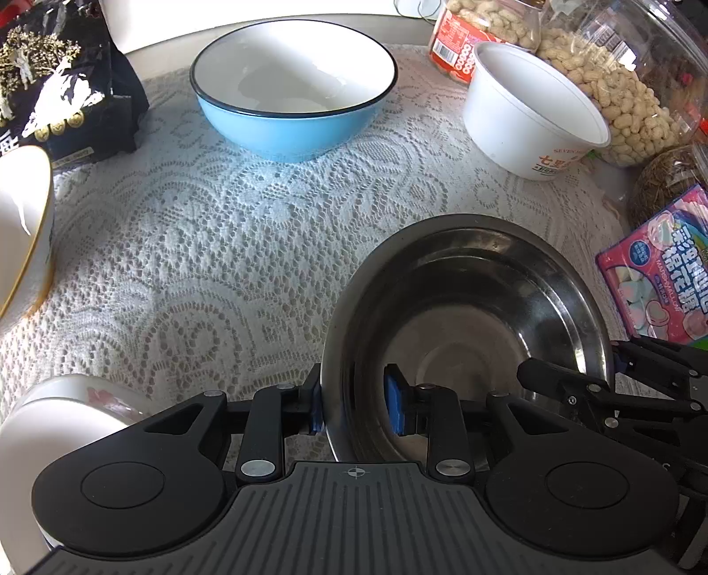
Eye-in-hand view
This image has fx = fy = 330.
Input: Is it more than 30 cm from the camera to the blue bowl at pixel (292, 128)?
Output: no
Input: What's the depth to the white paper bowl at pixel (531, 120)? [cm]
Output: 19.7 cm
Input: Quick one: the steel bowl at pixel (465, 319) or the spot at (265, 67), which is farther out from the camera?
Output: the spot at (265, 67)
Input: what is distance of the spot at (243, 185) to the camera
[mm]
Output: 218 mm
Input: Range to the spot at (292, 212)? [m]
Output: 0.213 m
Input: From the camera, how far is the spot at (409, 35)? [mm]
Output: 1120 mm
